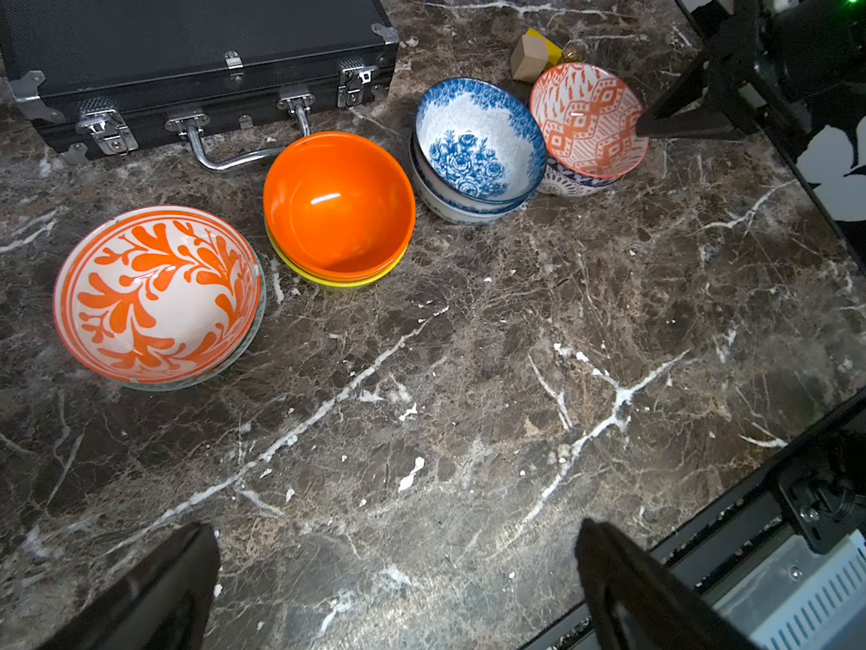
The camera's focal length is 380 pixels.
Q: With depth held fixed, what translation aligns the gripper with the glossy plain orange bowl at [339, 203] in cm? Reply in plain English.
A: 4.7 cm left and 3.1 cm up should do it.
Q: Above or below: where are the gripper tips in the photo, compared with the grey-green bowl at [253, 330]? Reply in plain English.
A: In the photo, the gripper tips are below the grey-green bowl at [253, 330].
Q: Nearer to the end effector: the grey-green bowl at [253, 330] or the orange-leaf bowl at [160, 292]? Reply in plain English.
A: It would be the grey-green bowl.
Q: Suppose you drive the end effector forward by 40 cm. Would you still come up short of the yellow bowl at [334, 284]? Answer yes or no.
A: No.
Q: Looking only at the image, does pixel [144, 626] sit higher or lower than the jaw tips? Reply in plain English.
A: In the image, pixel [144, 626] appears lower than the jaw tips.
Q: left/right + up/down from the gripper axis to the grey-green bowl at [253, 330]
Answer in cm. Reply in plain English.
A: The sideways and vertical offset from the gripper's axis to the grey-green bowl at [253, 330] is 9.1 cm left and 2.2 cm down.
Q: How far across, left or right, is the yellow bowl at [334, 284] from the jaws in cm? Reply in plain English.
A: 4.5 cm left.
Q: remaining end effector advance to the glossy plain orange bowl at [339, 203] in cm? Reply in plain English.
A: 26.0 cm ahead.
